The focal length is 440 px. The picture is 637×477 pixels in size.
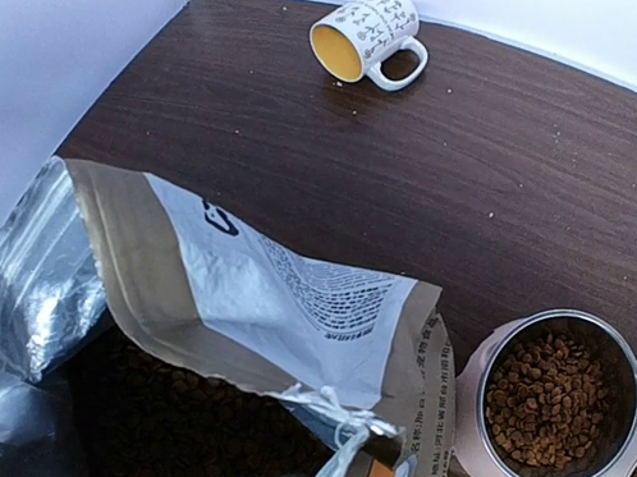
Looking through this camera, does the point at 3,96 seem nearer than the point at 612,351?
No

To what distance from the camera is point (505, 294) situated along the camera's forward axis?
381 mm

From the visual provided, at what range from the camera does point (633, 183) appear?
413 mm

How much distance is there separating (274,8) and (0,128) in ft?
1.53

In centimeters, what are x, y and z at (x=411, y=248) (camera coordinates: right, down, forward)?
(9.0, 1.0, 41.5)

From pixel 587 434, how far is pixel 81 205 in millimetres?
369

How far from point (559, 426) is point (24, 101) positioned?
2.491 feet

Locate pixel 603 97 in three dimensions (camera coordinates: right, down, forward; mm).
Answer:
(380, -191, 475)

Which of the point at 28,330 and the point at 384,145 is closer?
the point at 28,330

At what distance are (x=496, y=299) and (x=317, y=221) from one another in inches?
7.60

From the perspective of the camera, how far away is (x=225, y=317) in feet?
0.40

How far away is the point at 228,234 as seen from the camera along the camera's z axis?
136 mm

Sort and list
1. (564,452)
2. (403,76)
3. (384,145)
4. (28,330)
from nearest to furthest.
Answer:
1. (28,330)
2. (564,452)
3. (384,145)
4. (403,76)

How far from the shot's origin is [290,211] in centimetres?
45.2

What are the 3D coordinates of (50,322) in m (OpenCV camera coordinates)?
(-0.083, 0.025, 0.115)

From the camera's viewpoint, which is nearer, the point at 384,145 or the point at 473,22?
the point at 384,145

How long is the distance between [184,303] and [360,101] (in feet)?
1.47

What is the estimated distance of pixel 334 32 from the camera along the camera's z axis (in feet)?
1.57

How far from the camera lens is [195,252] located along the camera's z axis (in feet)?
0.39

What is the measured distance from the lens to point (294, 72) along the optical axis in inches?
21.79

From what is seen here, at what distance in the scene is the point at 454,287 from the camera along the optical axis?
0.39m

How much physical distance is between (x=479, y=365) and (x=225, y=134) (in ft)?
1.27

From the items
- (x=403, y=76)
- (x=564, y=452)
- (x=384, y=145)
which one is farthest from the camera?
(x=403, y=76)
